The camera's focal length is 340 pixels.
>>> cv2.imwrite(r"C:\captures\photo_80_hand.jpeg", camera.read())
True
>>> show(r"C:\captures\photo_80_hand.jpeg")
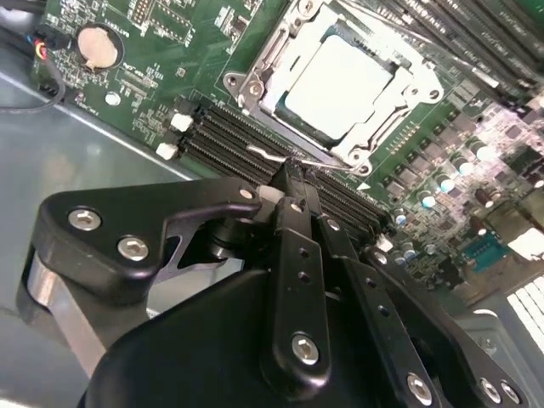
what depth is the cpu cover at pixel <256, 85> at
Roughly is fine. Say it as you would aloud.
one hundred seventy-seven millimetres

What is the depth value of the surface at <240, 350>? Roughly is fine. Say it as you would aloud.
sixty-four millimetres

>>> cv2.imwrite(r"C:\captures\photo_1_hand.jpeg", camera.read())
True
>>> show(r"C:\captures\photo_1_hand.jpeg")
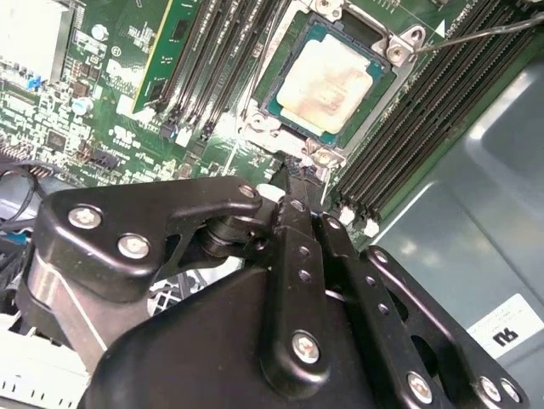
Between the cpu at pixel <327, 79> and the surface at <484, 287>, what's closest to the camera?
the surface at <484, 287>

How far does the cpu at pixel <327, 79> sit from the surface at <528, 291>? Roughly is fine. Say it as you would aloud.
one hundred thirty-five millimetres

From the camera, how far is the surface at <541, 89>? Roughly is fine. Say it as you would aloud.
one hundred seventy-five millimetres

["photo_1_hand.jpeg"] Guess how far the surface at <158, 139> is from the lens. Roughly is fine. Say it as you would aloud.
two hundred fourteen millimetres

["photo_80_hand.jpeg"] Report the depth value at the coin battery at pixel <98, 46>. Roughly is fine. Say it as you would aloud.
one hundred seventy millimetres

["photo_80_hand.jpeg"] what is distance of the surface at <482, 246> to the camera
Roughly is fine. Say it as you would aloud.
two hundred thirty millimetres

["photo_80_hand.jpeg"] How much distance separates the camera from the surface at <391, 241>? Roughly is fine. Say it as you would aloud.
two hundred nineteen millimetres

